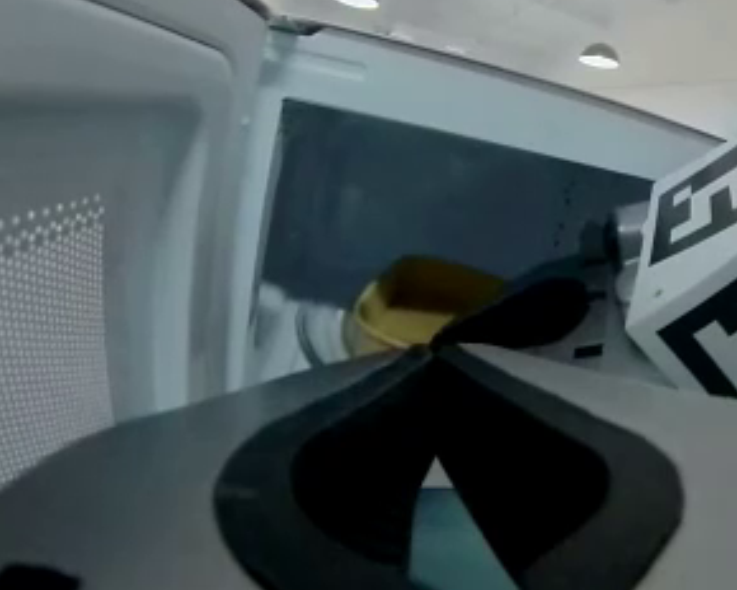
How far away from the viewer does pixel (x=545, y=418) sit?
That's 7.5 centimeters.
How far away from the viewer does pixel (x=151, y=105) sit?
That's 7.9 centimeters.
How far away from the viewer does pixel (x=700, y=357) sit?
That's 10.1 centimeters.
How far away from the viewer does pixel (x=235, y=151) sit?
That's 13.1 centimeters.
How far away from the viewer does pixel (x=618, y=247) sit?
That's 15.2 centimeters.
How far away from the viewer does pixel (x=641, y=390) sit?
That's 7.5 centimeters.
